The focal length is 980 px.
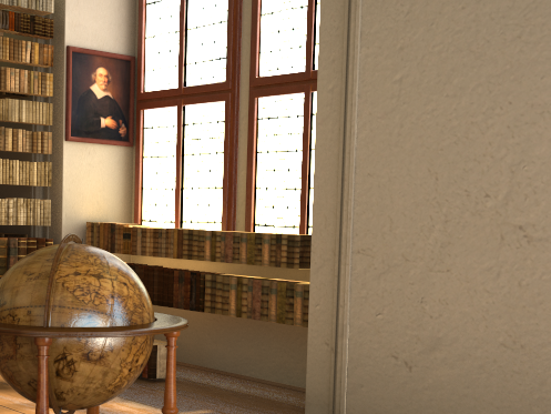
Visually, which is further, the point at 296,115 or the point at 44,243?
the point at 44,243

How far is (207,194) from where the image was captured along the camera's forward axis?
10.2 meters

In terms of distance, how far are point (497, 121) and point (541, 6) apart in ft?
2.44

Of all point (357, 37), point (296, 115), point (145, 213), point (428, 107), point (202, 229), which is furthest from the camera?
point (145, 213)

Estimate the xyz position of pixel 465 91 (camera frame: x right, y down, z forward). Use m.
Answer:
(1.26, -0.76, 6.64)

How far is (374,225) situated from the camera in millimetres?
7186

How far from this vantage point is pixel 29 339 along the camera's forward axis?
193 inches

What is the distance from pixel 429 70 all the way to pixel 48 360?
3408mm

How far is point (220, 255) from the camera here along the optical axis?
29.7 feet

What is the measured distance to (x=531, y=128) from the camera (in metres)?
6.25

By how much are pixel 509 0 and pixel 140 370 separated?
332 centimetres

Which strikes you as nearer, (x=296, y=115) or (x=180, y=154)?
(x=296, y=115)

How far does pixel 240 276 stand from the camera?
8971 mm

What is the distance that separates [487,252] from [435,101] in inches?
44.0

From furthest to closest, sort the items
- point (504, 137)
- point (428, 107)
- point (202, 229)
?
point (202, 229), point (428, 107), point (504, 137)

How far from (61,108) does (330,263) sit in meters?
4.35

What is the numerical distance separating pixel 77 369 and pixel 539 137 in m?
3.19

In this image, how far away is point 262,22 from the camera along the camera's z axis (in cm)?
967

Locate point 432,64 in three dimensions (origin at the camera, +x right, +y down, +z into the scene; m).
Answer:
(1.07, -0.96, 6.85)

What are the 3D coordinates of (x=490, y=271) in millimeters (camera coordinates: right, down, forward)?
(1404, 421, 6421)

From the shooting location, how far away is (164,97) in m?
10.7

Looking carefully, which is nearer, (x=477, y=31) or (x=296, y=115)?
(x=477, y=31)

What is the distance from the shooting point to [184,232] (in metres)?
9.43
